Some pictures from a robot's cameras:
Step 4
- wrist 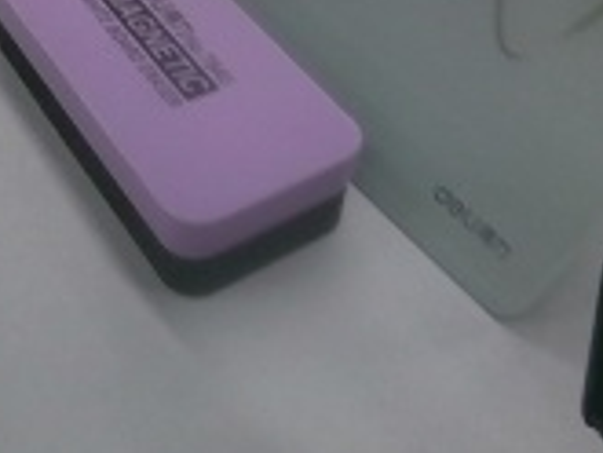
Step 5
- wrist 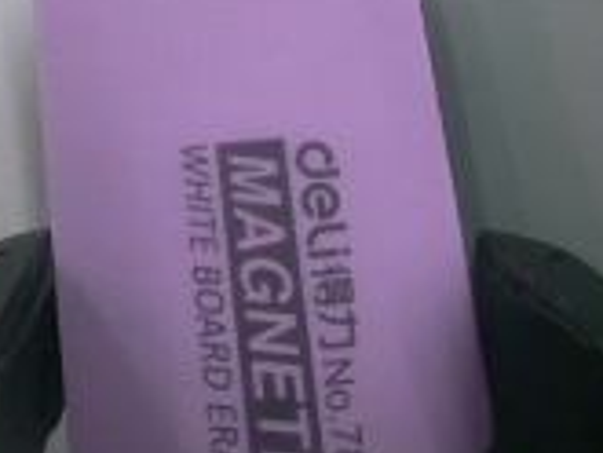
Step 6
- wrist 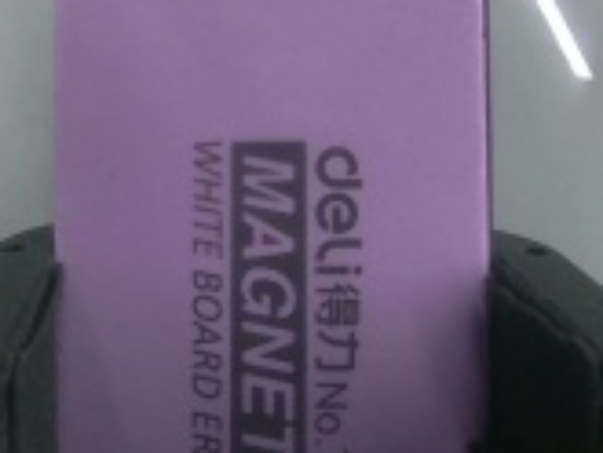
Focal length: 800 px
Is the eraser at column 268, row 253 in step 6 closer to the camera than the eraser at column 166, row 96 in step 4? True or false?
True.

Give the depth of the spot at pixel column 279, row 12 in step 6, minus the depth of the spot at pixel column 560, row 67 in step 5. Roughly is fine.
-2 centimetres.

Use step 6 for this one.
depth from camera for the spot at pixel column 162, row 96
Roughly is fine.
8 centimetres.

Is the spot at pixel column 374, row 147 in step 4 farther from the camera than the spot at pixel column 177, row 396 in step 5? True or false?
True.

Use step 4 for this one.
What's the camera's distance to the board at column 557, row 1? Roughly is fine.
16 centimetres.

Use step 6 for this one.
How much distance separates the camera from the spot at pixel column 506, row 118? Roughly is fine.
12 centimetres.

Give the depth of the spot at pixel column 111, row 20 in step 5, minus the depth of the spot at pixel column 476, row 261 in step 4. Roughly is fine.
-10 centimetres.

